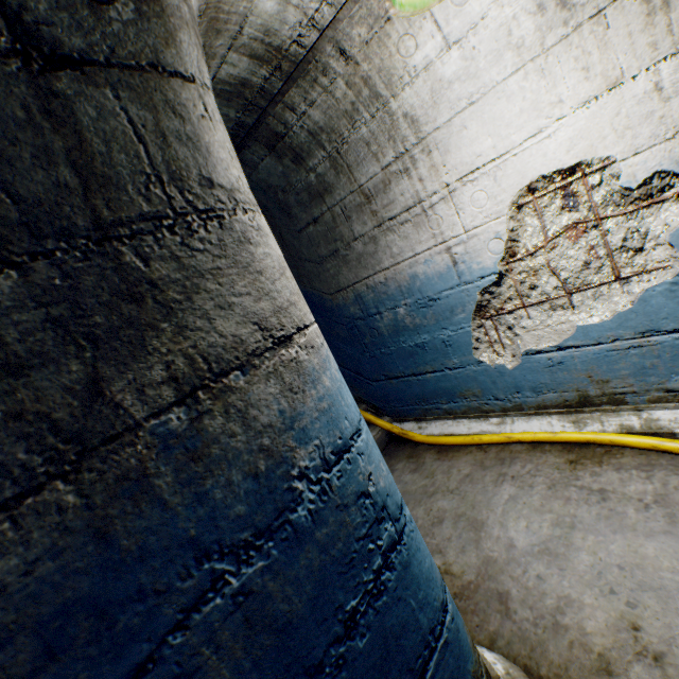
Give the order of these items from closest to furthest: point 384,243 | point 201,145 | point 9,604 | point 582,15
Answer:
1. point 9,604
2. point 201,145
3. point 582,15
4. point 384,243

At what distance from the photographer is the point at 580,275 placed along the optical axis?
2.04 m

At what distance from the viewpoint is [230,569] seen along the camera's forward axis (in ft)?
2.15

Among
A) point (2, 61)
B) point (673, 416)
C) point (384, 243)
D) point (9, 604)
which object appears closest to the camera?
point (9, 604)

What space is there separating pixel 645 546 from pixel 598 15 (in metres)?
2.45

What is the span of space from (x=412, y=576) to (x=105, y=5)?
1.55 metres

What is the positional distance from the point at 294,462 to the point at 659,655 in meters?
1.55

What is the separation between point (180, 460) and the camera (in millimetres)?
637

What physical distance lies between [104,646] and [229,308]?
603mm

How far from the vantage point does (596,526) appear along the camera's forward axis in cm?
173

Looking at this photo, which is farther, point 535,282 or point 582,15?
point 535,282

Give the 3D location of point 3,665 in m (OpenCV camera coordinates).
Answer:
(-0.44, 0.43, 0.44)

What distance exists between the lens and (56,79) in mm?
618

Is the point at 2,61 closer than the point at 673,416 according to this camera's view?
Yes

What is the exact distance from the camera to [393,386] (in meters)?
3.34

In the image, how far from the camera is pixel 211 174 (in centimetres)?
81

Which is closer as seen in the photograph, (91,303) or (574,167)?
(91,303)

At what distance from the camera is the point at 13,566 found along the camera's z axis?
0.47 meters

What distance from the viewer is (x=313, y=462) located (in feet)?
2.74

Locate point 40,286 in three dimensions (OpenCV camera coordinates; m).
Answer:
(-0.48, -0.09, 0.55)

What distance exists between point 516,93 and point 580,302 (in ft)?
4.14

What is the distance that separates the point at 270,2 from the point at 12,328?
206 cm

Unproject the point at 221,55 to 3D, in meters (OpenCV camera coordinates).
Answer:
(-0.66, -1.58, 1.89)
